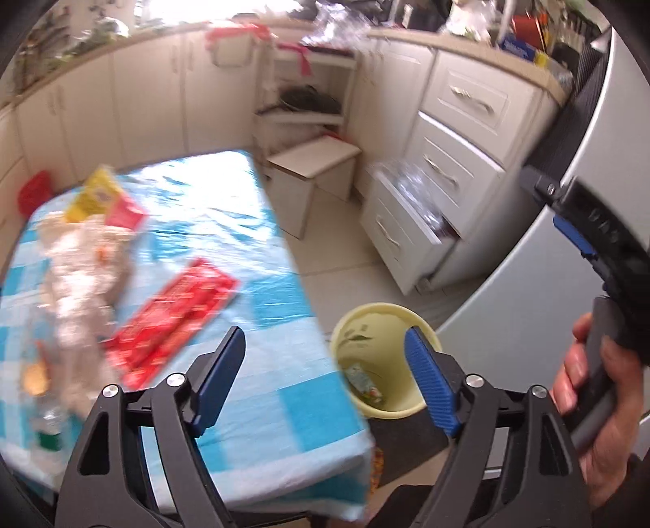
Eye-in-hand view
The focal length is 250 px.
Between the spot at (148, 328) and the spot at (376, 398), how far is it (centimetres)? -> 50.7
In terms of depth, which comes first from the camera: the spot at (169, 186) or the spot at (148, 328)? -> spot at (148, 328)
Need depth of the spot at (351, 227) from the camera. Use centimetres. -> 99.3
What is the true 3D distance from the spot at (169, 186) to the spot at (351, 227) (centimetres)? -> 75.4
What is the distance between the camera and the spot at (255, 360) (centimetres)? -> 19.4
